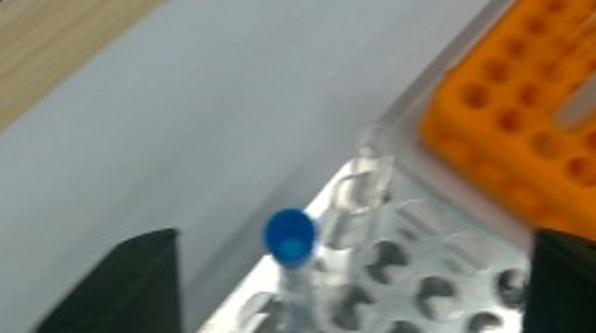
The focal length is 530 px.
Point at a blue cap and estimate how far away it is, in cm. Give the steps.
Position in the image: (290, 234)
Opposite edges: (271, 216), (309, 254)
Apparent size = √((309 - 271)² + (254 - 216)²) = 54 px
Actual size ≈ 1.6 cm
Distance = focal length × actual size / apparent size = 530 × 1.6 / 54 = 15.7 cm
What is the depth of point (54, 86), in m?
0.336
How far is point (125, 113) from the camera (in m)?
0.308
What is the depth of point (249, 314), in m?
0.196
